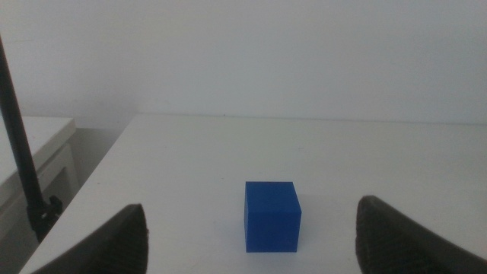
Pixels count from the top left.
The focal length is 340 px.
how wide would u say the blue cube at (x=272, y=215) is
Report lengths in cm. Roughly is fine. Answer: 5 cm
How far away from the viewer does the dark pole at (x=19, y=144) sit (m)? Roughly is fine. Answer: 0.44 m
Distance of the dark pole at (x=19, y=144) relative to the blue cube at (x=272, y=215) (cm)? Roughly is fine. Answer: 34 cm
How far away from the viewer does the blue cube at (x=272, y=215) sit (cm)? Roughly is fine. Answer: 32 cm
